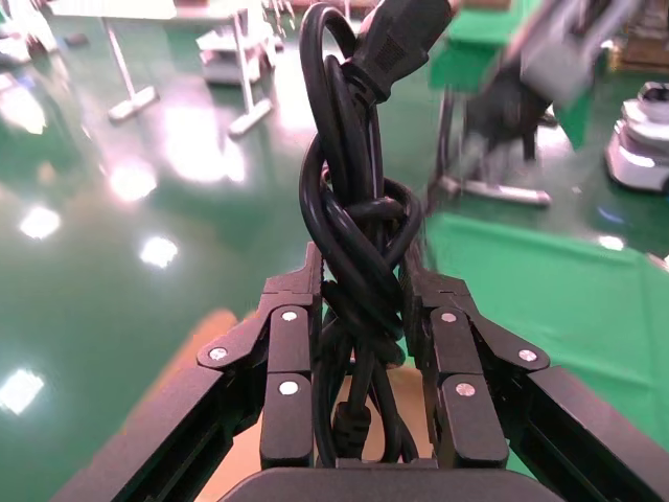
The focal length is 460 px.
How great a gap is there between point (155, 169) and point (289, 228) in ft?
3.15

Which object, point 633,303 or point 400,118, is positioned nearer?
point 633,303

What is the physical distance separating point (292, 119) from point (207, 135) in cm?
56.1

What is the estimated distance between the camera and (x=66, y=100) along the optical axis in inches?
131.29

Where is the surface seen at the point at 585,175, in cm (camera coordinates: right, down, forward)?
(132.2, -39.9, 237.8)

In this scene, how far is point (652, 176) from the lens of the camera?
84.98 inches

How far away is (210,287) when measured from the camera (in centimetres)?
182.9

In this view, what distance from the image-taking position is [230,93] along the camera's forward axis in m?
3.42

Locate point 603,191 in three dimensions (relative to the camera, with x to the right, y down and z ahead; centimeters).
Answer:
(134.1, -29.4, 225.0)

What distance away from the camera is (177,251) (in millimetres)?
2001

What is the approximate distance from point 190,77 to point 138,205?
1.86m

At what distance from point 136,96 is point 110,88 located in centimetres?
32.6

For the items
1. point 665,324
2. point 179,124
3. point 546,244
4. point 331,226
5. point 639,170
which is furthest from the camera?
point 179,124

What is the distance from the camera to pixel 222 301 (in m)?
1.77

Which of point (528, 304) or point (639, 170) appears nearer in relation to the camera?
point (528, 304)

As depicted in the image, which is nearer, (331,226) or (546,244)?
(331,226)

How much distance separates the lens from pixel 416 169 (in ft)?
8.31

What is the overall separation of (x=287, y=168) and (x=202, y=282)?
95.5 cm

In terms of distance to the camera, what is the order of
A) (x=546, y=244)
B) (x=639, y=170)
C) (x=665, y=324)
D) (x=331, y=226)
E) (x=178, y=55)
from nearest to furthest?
1. (x=331, y=226)
2. (x=665, y=324)
3. (x=546, y=244)
4. (x=639, y=170)
5. (x=178, y=55)

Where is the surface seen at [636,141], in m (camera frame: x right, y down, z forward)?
(1.446, -0.524, 2.163)

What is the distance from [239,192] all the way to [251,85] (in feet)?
5.07

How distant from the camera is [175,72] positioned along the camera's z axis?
3.80 meters

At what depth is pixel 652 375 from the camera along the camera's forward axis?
0.64 meters
